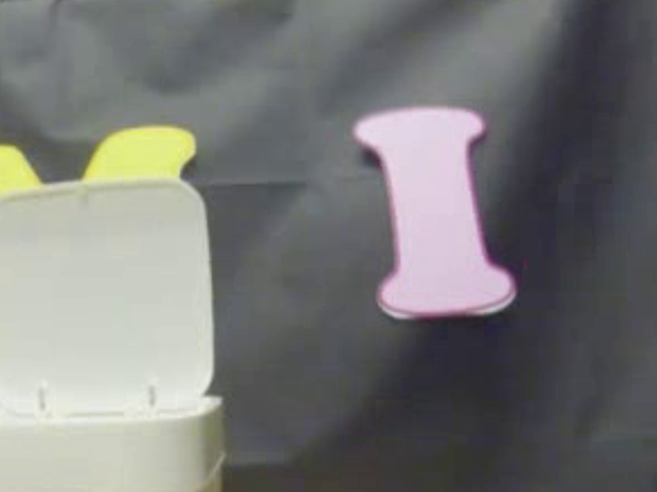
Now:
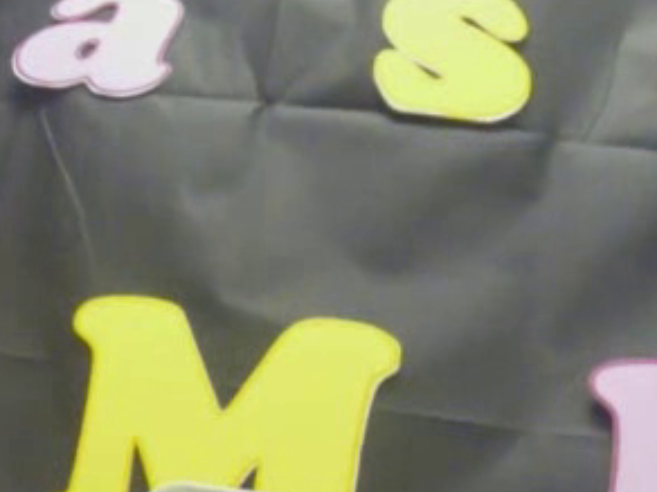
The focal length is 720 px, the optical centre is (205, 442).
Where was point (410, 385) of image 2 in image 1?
[208, 164]
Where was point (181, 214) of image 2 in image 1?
[6, 85]
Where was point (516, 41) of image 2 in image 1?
out of view
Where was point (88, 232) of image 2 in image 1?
out of view
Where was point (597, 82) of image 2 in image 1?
out of view
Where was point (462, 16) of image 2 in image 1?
out of view
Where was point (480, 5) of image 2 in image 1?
out of view
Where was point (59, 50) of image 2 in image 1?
out of view
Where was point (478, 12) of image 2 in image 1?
out of view
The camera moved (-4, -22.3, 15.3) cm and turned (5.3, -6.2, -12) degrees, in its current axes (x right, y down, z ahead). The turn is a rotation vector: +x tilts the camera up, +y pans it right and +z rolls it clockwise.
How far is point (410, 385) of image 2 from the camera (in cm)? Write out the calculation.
Match in image 1: (208, 164)
Lens distortion: too large to triangulate
Estimated depth ~ 69.9 cm
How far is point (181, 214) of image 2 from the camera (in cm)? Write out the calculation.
Match in image 1: (6, 85)
Lens distortion: too large to triangulate
Estimated depth ~ 77.9 cm
